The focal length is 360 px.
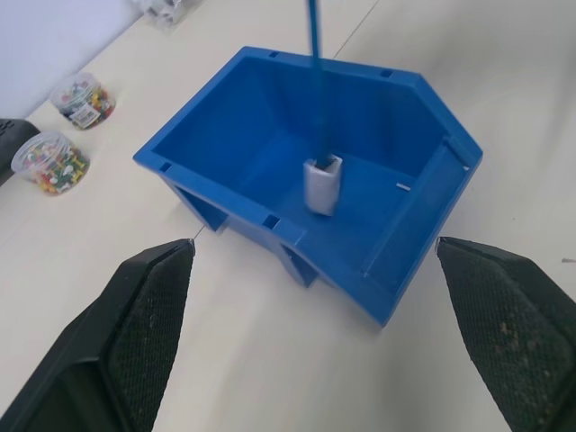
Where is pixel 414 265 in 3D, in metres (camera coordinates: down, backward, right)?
(0.025, -0.181, 0.065)

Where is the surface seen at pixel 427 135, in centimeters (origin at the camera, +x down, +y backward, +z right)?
(-4.8, -20.7, 8.1)

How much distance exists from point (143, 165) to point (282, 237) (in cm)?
12.0

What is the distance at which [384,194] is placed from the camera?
246mm

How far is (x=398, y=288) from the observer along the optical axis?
0.177 m

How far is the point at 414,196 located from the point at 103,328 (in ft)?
0.533

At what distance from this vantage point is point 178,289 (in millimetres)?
89

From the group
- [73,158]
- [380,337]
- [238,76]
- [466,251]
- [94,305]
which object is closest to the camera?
[94,305]

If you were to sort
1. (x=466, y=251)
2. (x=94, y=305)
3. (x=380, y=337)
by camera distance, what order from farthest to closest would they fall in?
(x=380, y=337) → (x=466, y=251) → (x=94, y=305)

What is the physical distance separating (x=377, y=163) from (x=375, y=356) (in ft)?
0.444

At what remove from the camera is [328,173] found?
0.223 meters

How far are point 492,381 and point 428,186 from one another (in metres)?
0.129

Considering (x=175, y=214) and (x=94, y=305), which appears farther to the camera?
(x=175, y=214)

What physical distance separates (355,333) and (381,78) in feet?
0.475

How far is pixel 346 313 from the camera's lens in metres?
0.212

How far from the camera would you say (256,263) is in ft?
0.823

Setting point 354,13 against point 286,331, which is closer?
point 286,331

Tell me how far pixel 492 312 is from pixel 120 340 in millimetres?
74

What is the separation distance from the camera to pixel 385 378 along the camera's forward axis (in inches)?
7.34

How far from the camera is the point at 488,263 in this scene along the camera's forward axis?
0.078 m

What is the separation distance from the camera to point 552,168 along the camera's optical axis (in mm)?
221

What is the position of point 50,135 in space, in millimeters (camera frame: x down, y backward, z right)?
(-89, -384, -258)

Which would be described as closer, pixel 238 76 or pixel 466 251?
pixel 466 251
